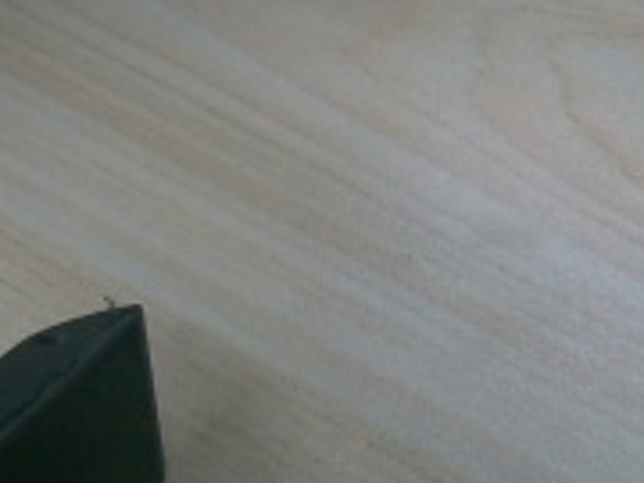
Looking at the spot at <237, 459> and the spot at <302, 84>, the one further back is the spot at <302, 84>.
The spot at <66, 459> has a depth from the camera of 7.2 cm.
Of the spot at <37, 155> and the spot at <152, 459>, the more remote from the camera is the spot at <37, 155>.
The spot at <345, 41> appears at a camera distance of 13.3 cm.
Relative to the camera, the spot at <262, 191> sits at a depth of 12.0 cm.
The vector from the spot at <152, 459> to the spot at <66, 459> has a length of 2.1 cm.
